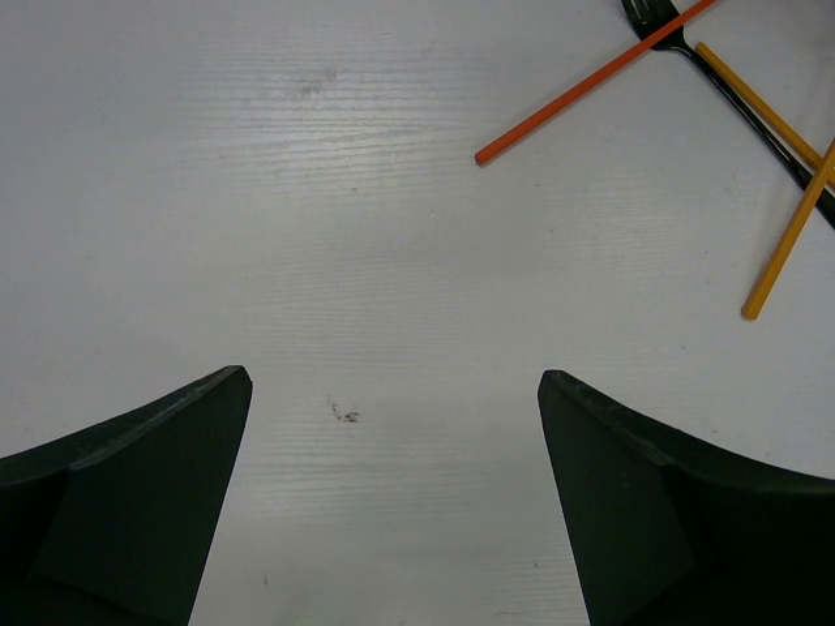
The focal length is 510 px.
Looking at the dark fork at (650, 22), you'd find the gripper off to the left in this shot.
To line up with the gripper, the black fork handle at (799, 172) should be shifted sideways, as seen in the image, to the left.
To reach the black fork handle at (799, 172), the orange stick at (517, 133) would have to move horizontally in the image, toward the right.
